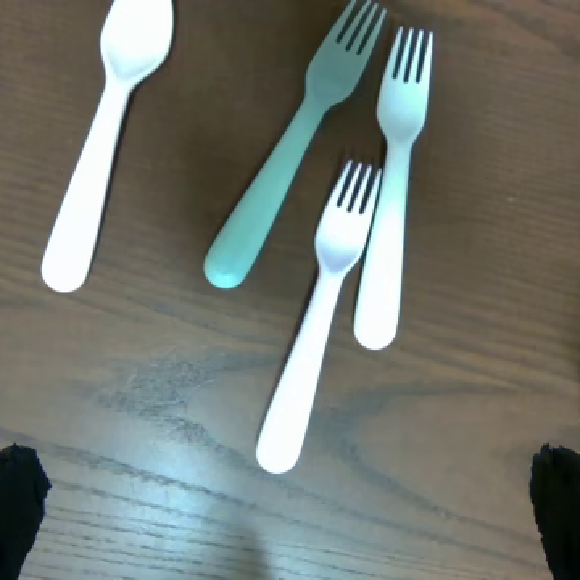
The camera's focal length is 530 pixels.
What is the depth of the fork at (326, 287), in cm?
27.0
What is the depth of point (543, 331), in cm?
27.8
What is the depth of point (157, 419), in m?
0.265
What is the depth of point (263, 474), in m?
0.269
